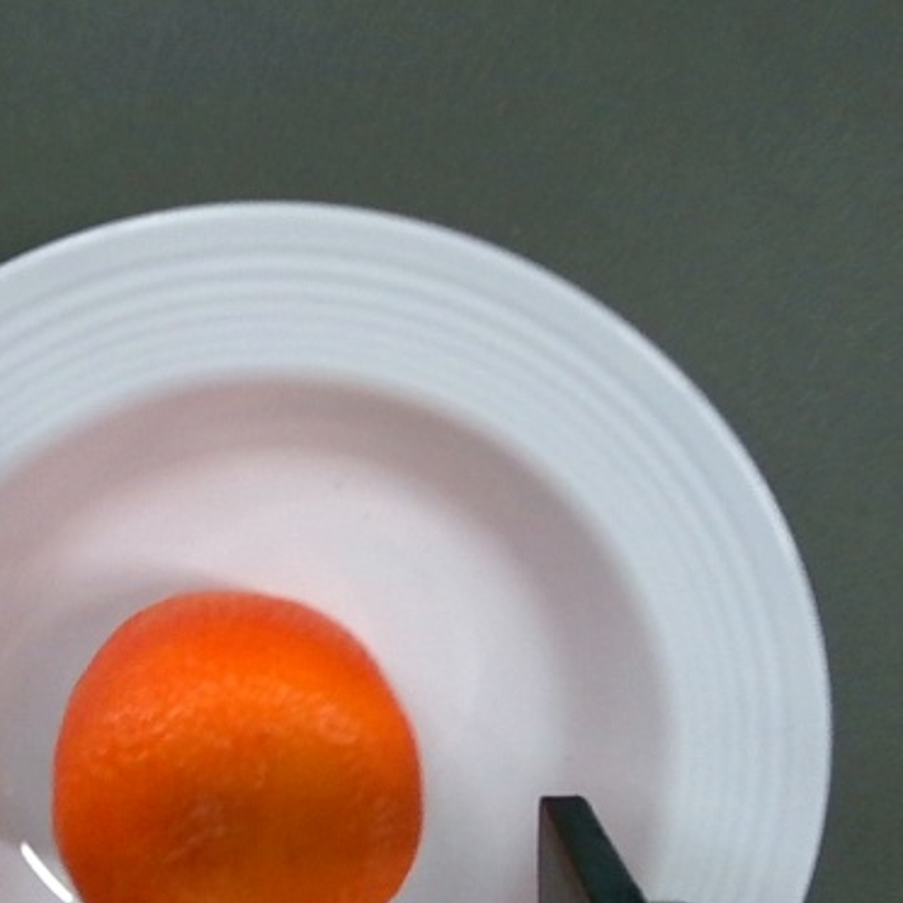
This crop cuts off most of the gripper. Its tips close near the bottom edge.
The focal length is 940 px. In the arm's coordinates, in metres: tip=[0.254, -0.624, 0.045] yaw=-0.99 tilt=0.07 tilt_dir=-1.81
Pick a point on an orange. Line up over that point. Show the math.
Orange: at (236, 809)
Spot straight below the gripper: (268, 861)
Error right in the picture ≈ -0.005 m
Error up in the picture ≈ 0.014 m
Picture right, in the arm's axes = (cos(yaw), sin(yaw)) = (cos(-0.99), sin(-0.99)) = (0.549, -0.836)
Picture up, in the arm's axes = (-sin(yaw), cos(yaw)) = (0.836, 0.549)
Move = error right × picture right + error up × picture up = -0.005 × (0.549, -0.836) + 0.014 × (0.836, 0.549) = (0.009, 0.012) m
Target = tip + move = (0.254, -0.624) + (0.009, 0.012) = (0.263, -0.612) m
Distance to move = √(0.009² + 0.012²) = 0.015 m
Lined up to begin with (within 0.02 m)? 0.015 < 0.02, so yes
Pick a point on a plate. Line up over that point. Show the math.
Plate: at (355, 411)
Spot straight below the gripper: (268, 861)
Error right in the picture ≈ 0.018 m
Error up in the picture ≈ 0.077 m
Picture right, in the arm's axes = (cos(yaw), sin(yaw)) = (cos(-0.99), sin(-0.99)) = (0.549, -0.836)
Picture up, in the arm's axes = (-sin(yaw), cos(yaw)) = (0.836, 0.549)
Move = error right × picture right + error up × picture up = 0.018 × (0.549, -0.836) + 0.077 × (0.836, 0.549) = (0.074, 0.027) m
Target = tip + move = (0.254, -0.624) + (0.074, 0.027) = (0.328, -0.597) m
Distance to move = √(0.074² + 0.027²) = 0.079 m
Lined up to begin with (within 0.02 m)? 0.079 ≥ 0.02, so no
